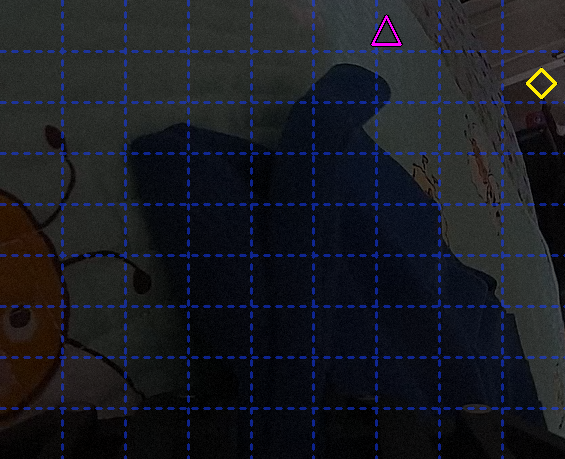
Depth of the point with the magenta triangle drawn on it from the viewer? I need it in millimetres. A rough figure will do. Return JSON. {"value_mm": 436}
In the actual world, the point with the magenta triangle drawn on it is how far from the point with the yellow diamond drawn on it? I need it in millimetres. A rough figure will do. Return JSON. {"value_mm": 2382}
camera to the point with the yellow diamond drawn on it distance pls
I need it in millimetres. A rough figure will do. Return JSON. {"value_mm": 2357}
